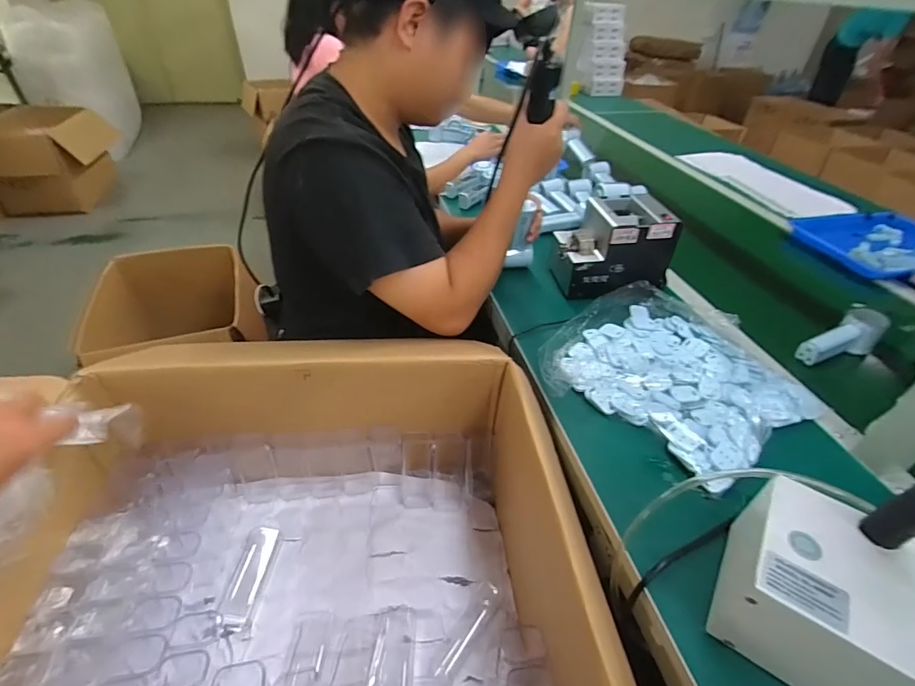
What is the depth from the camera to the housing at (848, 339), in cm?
69.6
